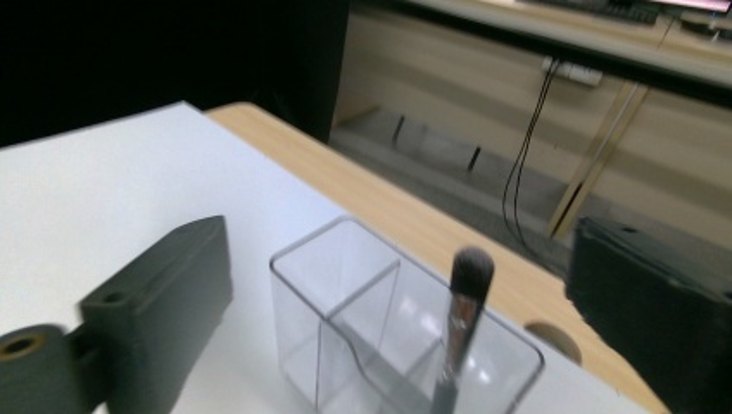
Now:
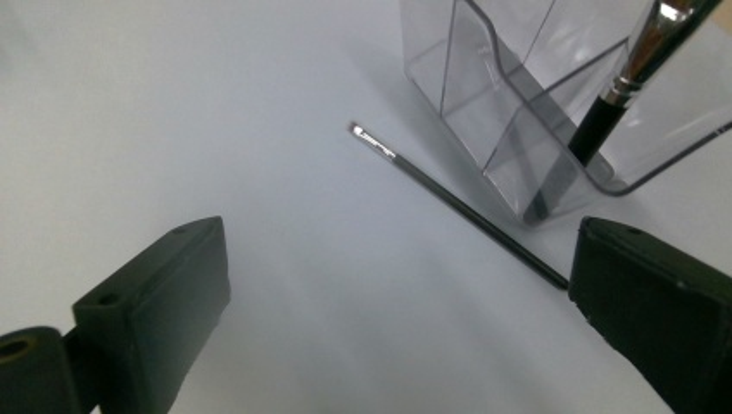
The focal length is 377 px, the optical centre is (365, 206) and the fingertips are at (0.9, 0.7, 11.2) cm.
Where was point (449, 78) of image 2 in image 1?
[321, 374]
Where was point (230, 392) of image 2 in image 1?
out of view
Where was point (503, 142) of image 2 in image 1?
out of view
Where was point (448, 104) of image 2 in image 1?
[321, 398]
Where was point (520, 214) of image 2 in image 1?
out of view
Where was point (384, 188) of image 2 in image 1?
out of view
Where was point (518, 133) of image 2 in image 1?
out of view
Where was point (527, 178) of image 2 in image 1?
out of view
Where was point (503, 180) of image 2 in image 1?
out of view
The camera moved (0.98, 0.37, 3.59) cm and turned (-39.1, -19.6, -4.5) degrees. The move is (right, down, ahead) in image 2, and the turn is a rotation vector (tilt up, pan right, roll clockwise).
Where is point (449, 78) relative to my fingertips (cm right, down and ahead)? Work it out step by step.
Same point in image 1: (321, 374)
Lens distortion: small, but the point shifts too little to triangulate reliably
Depth by eye ≈ 17.0 cm
Right of the camera = (x − centre x) × depth / focal length = (449 − 365) × 17.0 / 377 = 3.8 cm
Down from the camera = (y − centre y) × depth / focal length = (78 − 206) × 17.0 / 377 = -5.8 cm
Offset = (right, down, depth) − fingertips = (3.8, -5.8, 17.0) − (0.9, 0.7, 11.2) = (2.9, -6.5, 5.8) cm
Between the fingers? no
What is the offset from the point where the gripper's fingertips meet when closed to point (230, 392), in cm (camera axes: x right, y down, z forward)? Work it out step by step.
Same point in image 1: out of view, so can't triangulate
Depth by eye ≈ 20.4 cm
Right of the camera ≈ -7.4 cm
Down from the camera ≈ 10.2 cm
Offset = (right, down, depth) − fingertips = (-7.4, 10.2, 20.4) − (0.9, 0.7, 11.2) = (-8.3, 9.5, 9.2) cm
Between the fingers? no
